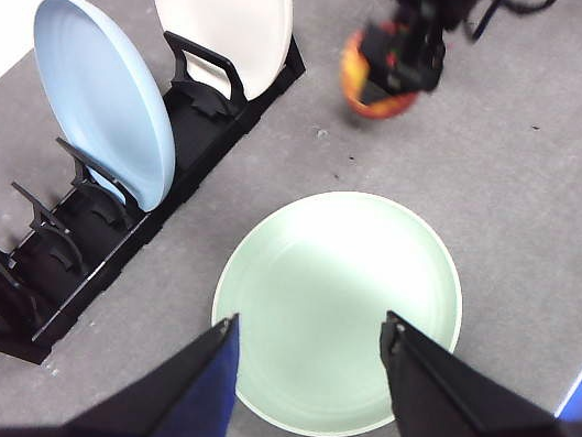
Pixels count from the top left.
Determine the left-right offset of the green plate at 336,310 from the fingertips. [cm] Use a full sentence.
Measured left/right from the fingertips, the green plate at 336,310 sits 2.0 centimetres to the right.

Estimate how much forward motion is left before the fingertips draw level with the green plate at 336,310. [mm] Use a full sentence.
In the pointing direction, the distance still to close between the jaws and the green plate at 336,310 is 248 millimetres.

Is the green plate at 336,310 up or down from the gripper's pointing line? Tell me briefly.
The gripper should go down.

